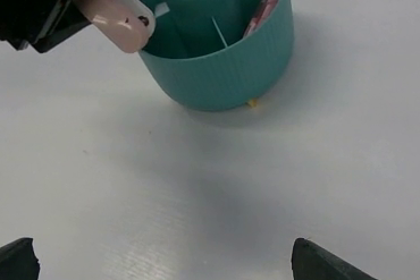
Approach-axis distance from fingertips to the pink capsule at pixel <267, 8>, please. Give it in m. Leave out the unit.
0.287
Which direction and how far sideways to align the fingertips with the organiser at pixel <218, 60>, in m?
0.035 right
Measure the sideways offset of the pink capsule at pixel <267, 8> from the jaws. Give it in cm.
7.9 right
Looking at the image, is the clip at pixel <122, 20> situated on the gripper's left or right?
left
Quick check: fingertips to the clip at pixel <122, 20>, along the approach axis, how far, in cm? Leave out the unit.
22.0
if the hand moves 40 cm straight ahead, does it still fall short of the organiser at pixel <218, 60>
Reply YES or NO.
NO.
